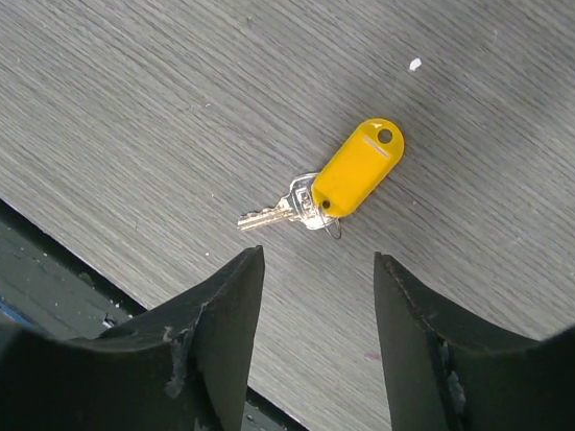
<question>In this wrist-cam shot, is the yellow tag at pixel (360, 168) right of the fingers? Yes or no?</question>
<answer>Yes.</answer>
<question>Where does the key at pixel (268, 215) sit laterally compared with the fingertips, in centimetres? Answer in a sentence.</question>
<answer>Relative to the jaws, the side-to-side position of the key at pixel (268, 215) is 2.3 centimetres to the left.</answer>
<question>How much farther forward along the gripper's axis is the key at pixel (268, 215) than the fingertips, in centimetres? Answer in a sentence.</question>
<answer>Ignoring sideways offset, the key at pixel (268, 215) is ahead of the fingertips along the gripper's pointing direction by 4.1 centimetres.</answer>
